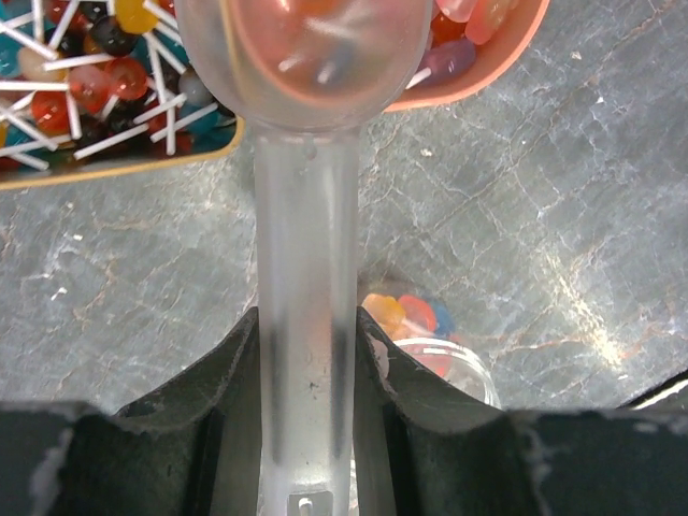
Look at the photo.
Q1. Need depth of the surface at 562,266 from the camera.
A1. Approx. 0.253 m.

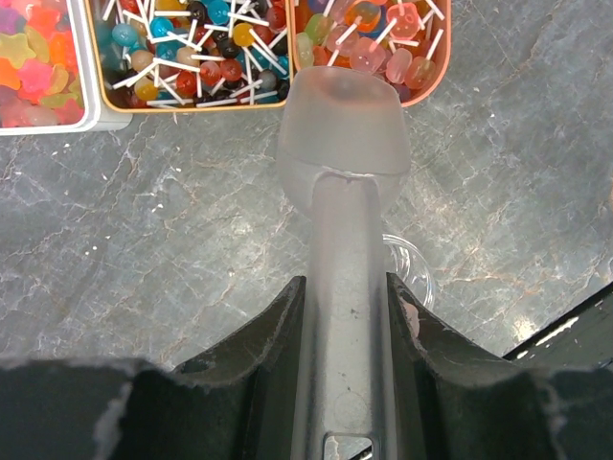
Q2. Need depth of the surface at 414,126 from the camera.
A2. Approx. 0.313 m.

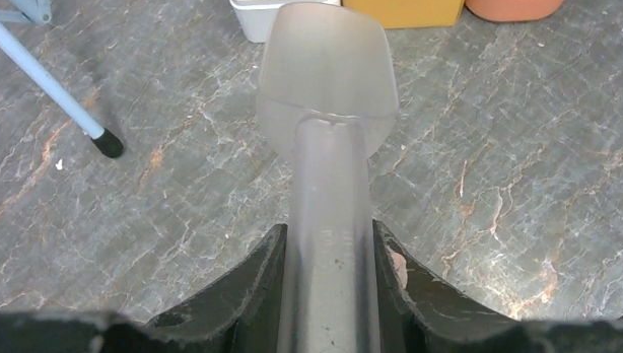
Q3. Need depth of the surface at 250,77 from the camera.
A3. Approx. 0.434 m.

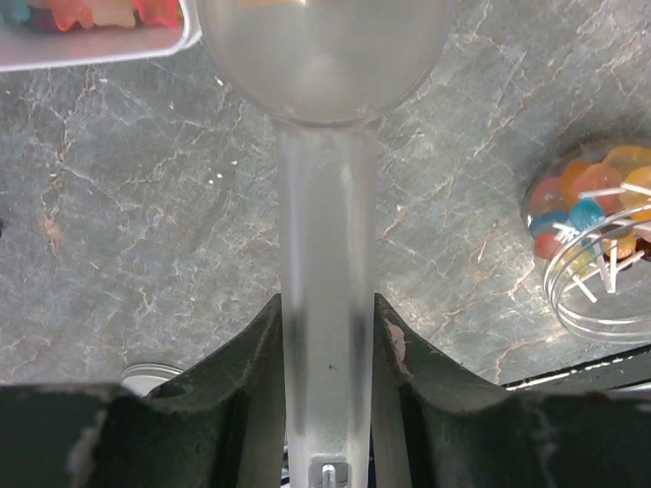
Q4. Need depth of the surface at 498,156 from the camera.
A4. Approx. 0.223 m.

